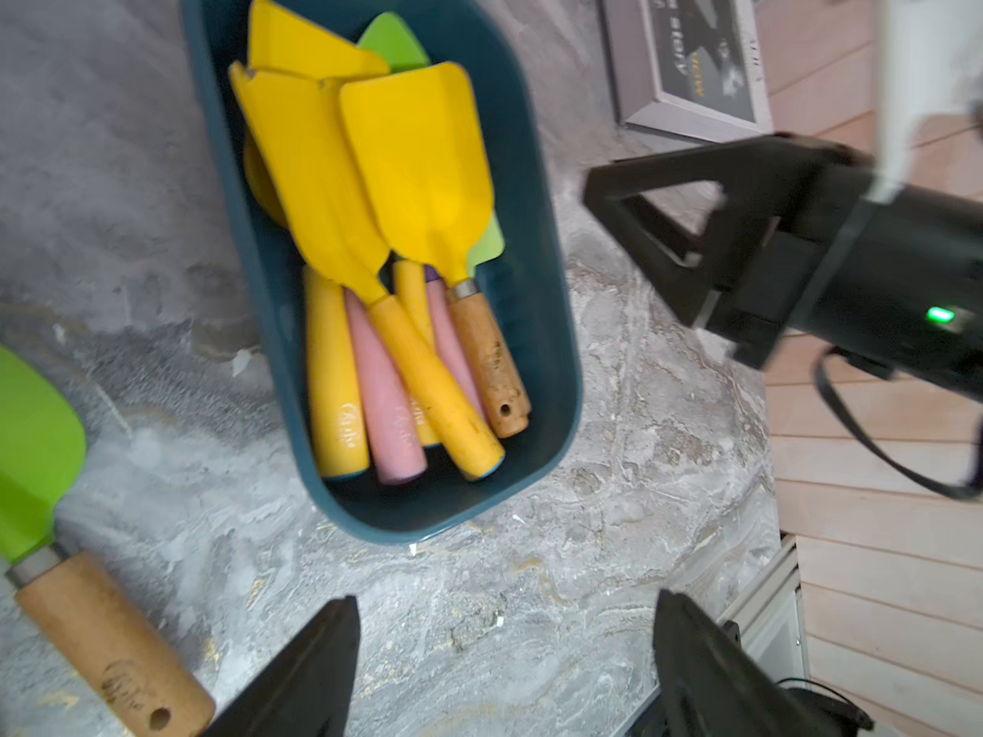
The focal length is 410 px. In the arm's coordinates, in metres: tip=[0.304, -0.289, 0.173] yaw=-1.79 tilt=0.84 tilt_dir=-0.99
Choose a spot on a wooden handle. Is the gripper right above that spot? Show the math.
Wooden handle: at (77, 605)
Spot straight below the gripper: (368, 528)
Offset right in the image ≈ -0.089 m
Offset up in the image ≈ -0.022 m
Image right, in the arm's axes = (cos(yaw), sin(yaw)) = (cos(-1.79), sin(-1.79)) = (-0.217, -0.976)
Image up, in the arm's axes = (-sin(yaw), cos(yaw)) = (0.976, -0.217)
Move = offset right × image right + offset up × image up = -0.089 × (-0.217, -0.976) + (-0.022) × (0.976, -0.217) = (-0.002, 0.092) m
New position = tip + move = (0.304, -0.289) + (-0.002, 0.092) = (0.302, -0.197) m
Distance to move = √((-0.002)² + 0.092²) = 0.092 m
Lined up (within 0.02 m)? 0.092 ≥ 0.02, so no
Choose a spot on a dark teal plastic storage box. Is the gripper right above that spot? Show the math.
Dark teal plastic storage box: at (437, 497)
Spot straight below the gripper: (368, 528)
Offset right in the image ≈ 0.041 m
Offset up in the image ≈ 0.004 m
Image right, in the arm's axes = (cos(yaw), sin(yaw)) = (cos(-1.79), sin(-1.79)) = (-0.217, -0.976)
Image up, in the arm's axes = (-sin(yaw), cos(yaw)) = (0.976, -0.217)
Move = offset right × image right + offset up × image up = 0.041 × (-0.217, -0.976) + 0.004 × (0.976, -0.217) = (-0.005, -0.041) m
New position = tip + move = (0.304, -0.289) + (-0.005, -0.041) = (0.299, -0.330) m
Distance to move = √((-0.005)² + (-0.041)²) = 0.041 m
Lined up (within 0.02 m)? 0.041 ≥ 0.02, so no
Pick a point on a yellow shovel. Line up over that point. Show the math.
Yellow shovel: at (290, 105)
Spot straight below the gripper: (368, 528)
Offset right in the image ≈ -0.034 m
Offset up in the image ≈ 0.159 m
Image right, in the arm's axes = (cos(yaw), sin(yaw)) = (cos(-1.79), sin(-1.79)) = (-0.217, -0.976)
Image up, in the arm's axes = (-sin(yaw), cos(yaw)) = (0.976, -0.217)
Move = offset right × image right + offset up × image up = -0.034 × (-0.217, -0.976) + 0.159 × (0.976, -0.217) = (0.163, -0.001) m
New position = tip + move = (0.304, -0.289) + (0.163, -0.001) = (0.467, -0.290) m
Distance to move = √(0.163² + (-0.001)²) = 0.163 m
Lined up before the move (within 0.02 m)? 0.163 ≥ 0.02, so no
